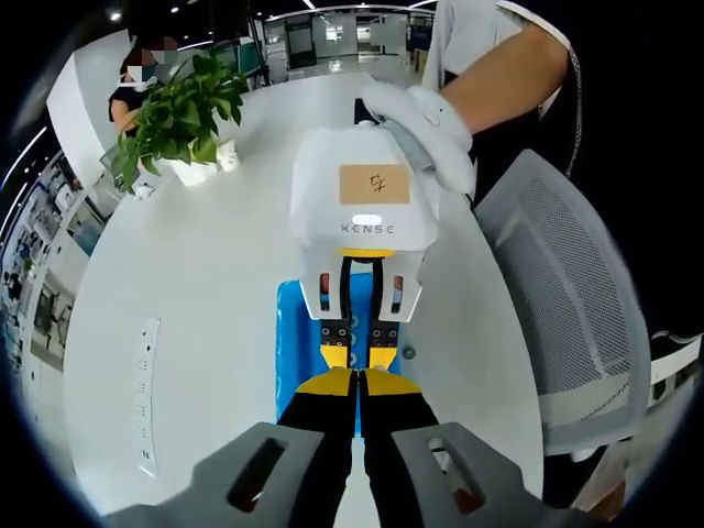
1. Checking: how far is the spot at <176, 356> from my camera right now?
252 millimetres
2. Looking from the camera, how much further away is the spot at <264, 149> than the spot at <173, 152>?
223 millimetres
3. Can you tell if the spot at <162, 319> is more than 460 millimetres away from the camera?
no
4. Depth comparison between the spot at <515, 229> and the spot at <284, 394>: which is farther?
the spot at <515, 229>
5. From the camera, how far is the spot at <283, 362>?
215 millimetres
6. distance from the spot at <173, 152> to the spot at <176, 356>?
399 millimetres
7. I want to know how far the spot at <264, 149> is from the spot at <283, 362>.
568 millimetres
